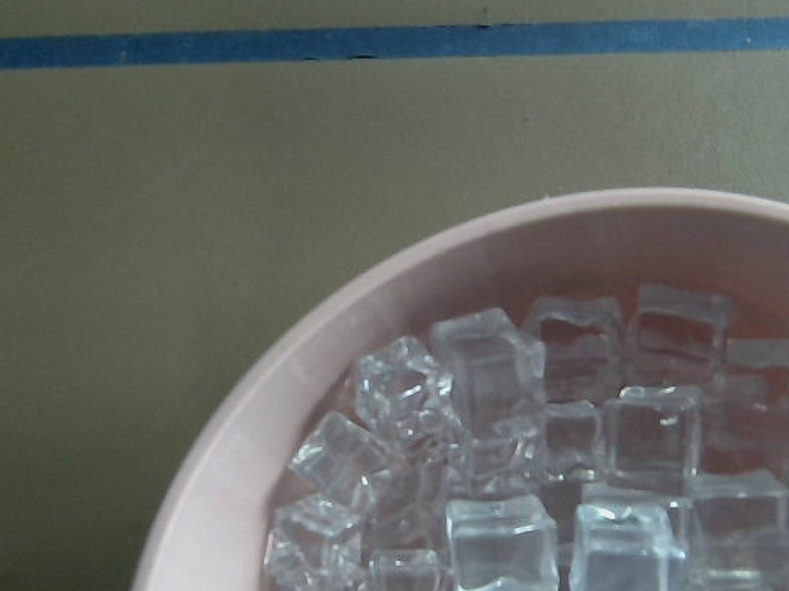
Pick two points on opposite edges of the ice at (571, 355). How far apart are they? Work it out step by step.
True size ≈ 2.6 cm
Opposite edges: (570, 400), (573, 300)
Size in the image = √((573 − 570)² + (400 − 300)²) = 100 px
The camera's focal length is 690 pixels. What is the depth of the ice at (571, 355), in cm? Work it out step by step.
Depth = focal length × true size ÷ size in the image = 690 × 2.6 ÷ 100 = 17.9 cm
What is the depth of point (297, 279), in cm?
22.8
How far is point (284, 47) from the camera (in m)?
0.225
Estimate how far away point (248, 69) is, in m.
0.225
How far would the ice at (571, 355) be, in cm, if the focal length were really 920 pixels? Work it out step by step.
Depth = focal length × true size ÷ size in the image = 920 × 2.6 ÷ 100 = 23.9 cm
